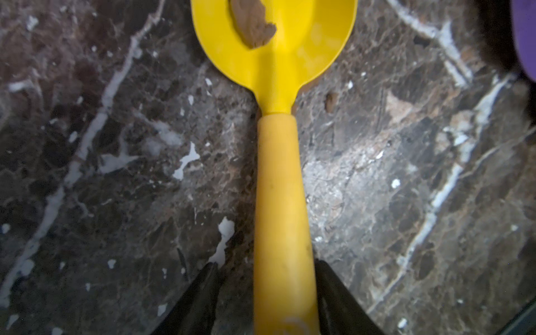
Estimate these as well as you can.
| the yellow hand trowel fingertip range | 4 in. |
